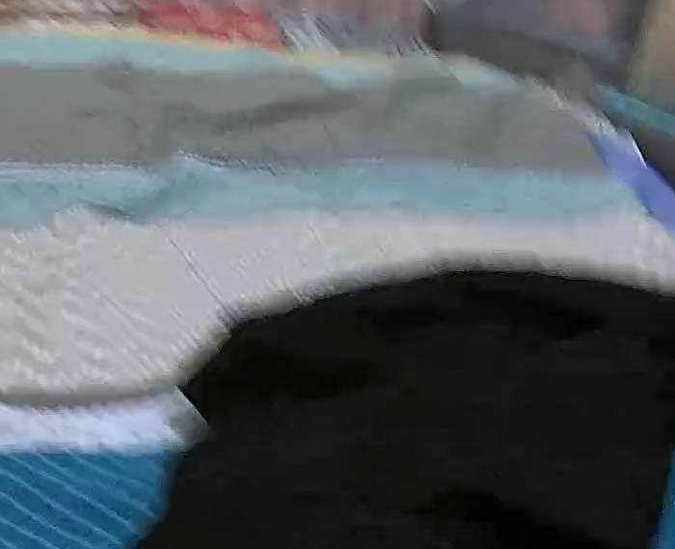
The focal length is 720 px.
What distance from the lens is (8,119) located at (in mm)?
693

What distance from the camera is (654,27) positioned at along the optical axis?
1.056 metres

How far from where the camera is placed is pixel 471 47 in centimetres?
148.7

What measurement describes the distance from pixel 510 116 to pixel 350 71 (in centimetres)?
23.3

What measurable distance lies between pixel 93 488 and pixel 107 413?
70 mm

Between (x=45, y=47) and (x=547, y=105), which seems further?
(x=547, y=105)

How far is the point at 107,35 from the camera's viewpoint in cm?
88.1

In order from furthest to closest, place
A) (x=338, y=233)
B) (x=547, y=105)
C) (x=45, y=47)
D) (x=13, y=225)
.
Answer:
(x=547, y=105) → (x=45, y=47) → (x=338, y=233) → (x=13, y=225)

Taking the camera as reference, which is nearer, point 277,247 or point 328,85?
point 277,247

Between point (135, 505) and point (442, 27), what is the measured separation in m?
1.473

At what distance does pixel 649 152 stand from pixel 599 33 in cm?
32.7

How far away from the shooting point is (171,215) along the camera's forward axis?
66.3cm

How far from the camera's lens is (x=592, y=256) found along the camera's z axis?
2.532 feet

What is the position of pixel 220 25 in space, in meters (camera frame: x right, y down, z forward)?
(-0.171, -0.388, 1.050)

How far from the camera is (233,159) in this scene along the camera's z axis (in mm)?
761

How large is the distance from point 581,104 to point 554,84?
0.468 ft

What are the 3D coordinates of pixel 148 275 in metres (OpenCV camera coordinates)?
(-0.144, -0.002, 0.543)

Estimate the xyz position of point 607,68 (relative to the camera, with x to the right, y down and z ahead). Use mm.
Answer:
(481, -390, 1204)

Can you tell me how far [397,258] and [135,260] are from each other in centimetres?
23.4

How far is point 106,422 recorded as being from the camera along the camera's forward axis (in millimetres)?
367

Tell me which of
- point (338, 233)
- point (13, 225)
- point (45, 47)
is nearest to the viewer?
point (13, 225)

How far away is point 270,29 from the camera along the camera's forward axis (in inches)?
43.20

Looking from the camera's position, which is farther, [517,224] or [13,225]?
[517,224]
